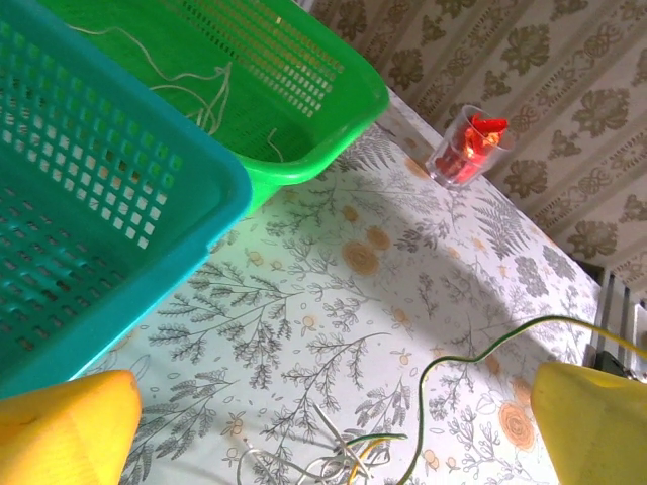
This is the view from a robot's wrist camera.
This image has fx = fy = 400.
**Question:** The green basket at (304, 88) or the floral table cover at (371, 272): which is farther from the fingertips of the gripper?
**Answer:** the green basket

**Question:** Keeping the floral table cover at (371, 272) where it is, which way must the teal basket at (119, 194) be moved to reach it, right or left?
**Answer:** right

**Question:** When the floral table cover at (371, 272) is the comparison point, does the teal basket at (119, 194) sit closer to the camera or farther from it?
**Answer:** closer

